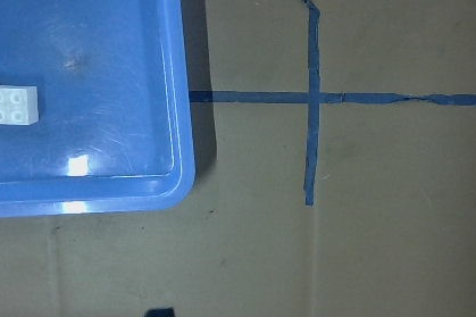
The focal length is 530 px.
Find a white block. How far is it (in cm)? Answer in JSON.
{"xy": [13, 101], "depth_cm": 45.7}
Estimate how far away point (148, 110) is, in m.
0.48
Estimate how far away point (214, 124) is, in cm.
47.9
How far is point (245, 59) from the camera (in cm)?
46.8
